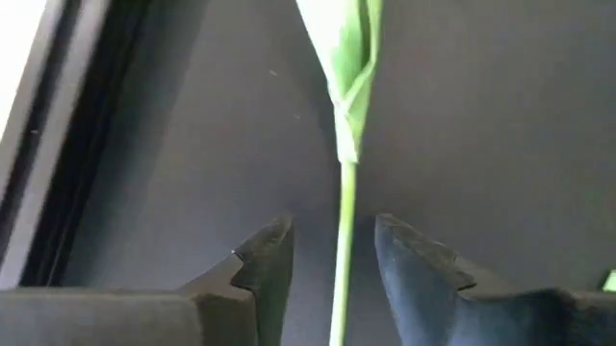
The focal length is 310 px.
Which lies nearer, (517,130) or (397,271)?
(397,271)

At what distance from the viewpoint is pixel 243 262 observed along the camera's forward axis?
0.07 meters

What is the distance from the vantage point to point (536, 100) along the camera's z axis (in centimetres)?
10.7

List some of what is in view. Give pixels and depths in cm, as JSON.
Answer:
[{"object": "flower stem", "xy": [342, 241], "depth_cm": 10.8}]

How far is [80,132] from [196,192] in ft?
0.14

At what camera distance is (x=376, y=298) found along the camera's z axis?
4.34 inches

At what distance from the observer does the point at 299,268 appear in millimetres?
110

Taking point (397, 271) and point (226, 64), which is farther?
point (226, 64)

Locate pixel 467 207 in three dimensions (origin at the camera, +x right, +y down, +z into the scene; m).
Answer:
(0.055, 0.011, 0.109)

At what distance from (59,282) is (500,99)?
0.17 meters

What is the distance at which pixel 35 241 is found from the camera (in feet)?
0.32

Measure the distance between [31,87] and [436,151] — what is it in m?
0.13

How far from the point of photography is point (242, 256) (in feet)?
0.24

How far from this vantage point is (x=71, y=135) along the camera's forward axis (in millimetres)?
99

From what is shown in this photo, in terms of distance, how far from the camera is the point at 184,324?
1.44 inches

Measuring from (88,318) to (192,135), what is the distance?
80 millimetres

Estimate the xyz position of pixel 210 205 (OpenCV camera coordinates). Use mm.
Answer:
(-35, 10, 109)

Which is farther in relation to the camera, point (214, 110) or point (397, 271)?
point (214, 110)
